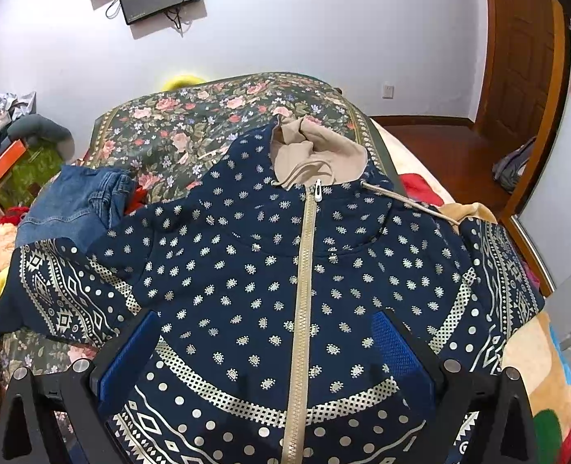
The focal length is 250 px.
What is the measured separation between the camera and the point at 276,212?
293 millimetres

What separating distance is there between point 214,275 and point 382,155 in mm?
380

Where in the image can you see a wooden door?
(522, 53)

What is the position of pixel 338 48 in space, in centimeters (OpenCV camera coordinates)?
(32.0, -103.4, 113.4)

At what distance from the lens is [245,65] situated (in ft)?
3.78

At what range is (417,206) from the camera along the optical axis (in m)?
0.28

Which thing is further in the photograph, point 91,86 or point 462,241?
point 91,86

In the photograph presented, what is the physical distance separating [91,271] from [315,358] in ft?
0.89

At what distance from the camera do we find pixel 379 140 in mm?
490

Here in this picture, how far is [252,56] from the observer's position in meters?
1.12

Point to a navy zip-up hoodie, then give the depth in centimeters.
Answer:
(255, 266), 26.8 centimeters

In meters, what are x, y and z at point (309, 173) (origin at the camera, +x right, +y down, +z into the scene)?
(0.033, -0.080, 0.342)

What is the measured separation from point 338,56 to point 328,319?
146.7 centimetres

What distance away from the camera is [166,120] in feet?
1.78

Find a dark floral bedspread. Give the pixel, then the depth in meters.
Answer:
(198,109), 0.580 meters

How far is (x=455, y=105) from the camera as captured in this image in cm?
146.1

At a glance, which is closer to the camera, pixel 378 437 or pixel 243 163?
pixel 378 437

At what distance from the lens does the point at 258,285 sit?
25.5cm

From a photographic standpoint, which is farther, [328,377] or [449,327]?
[449,327]

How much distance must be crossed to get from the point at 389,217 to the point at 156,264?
29.0cm

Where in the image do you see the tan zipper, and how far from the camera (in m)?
[305, 281], 0.252 m
